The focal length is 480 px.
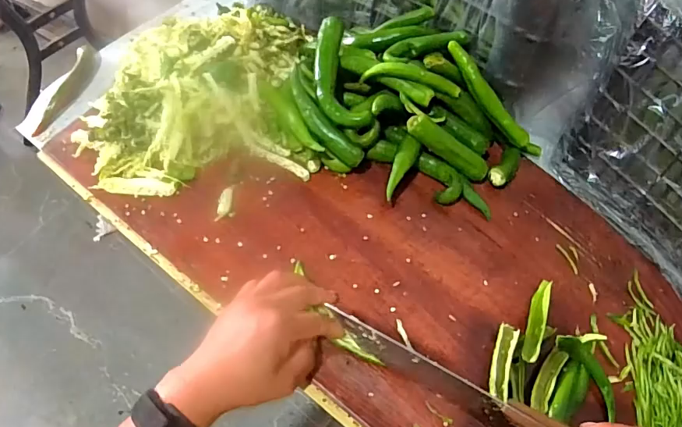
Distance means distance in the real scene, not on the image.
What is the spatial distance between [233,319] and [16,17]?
136.5cm

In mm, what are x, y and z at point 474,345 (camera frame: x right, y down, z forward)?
(128, 117, 425)

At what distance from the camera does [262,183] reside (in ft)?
1.612

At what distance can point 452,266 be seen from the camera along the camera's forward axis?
472 millimetres

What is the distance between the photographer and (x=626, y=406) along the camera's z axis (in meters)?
0.415

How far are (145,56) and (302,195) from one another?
0.835 feet

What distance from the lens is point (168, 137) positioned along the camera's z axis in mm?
482

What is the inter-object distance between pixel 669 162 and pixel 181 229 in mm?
547

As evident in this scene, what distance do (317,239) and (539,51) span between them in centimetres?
33.7

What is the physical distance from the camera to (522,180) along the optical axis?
568mm

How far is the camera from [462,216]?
0.513m

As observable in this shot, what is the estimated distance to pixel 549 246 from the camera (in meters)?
0.510

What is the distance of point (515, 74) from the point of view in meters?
0.535

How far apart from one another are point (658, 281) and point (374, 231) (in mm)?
380

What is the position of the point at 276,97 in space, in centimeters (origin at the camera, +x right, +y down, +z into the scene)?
(-6.9, -13.5, 53.9)

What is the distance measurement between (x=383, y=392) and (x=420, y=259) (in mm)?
140

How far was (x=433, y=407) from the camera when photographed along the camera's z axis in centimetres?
38.4

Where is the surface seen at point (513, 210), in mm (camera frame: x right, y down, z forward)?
(200, -10, 533)
